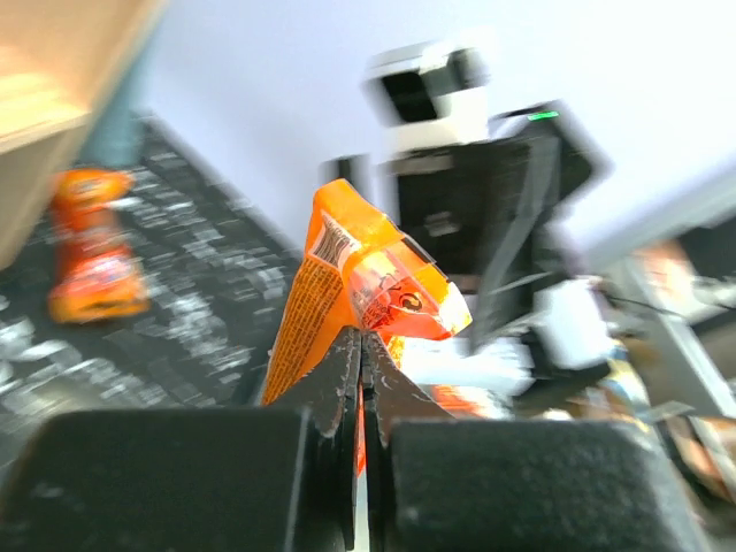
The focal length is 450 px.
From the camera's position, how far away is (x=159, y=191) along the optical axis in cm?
60.3

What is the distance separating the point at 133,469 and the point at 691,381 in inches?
40.11

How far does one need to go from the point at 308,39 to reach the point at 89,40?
0.414 meters

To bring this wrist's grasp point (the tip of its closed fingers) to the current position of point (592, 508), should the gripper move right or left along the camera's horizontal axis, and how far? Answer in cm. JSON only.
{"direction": "right", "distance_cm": 1.7}

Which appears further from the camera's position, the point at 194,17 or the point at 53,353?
the point at 194,17

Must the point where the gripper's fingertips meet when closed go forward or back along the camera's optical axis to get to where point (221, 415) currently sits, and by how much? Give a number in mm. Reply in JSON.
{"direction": "back", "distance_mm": 115}

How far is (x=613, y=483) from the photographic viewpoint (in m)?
0.031

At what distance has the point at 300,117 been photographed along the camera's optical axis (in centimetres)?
70.0

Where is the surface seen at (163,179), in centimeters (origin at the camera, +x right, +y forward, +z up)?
(-28.6, 62.0, 14.0)

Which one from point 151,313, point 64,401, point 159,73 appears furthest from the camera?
point 159,73

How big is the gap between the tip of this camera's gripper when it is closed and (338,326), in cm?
1.2

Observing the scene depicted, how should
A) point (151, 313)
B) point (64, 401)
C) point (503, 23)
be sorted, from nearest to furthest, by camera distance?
point (64, 401) < point (151, 313) < point (503, 23)

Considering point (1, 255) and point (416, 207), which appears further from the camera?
point (1, 255)

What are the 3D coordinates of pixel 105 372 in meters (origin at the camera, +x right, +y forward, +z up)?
(-0.256, 0.431, -0.089)

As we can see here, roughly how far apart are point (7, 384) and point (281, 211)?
1.594 feet

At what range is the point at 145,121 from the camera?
2.150 ft

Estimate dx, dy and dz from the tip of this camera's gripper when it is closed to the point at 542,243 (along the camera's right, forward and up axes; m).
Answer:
(0.101, 0.109, 0.041)

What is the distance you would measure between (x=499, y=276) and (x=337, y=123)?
540 mm

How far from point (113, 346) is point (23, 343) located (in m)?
0.075

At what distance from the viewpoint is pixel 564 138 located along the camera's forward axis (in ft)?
1.001

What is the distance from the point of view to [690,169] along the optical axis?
2.179ft

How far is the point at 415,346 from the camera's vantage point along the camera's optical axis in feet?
1.749

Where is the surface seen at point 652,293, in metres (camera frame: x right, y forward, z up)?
(0.535, 0.841, -0.026)

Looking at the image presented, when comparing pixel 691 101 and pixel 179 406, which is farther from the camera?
pixel 691 101

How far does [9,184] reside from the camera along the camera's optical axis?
1.147ft

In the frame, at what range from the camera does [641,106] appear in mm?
622

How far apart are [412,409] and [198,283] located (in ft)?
1.777
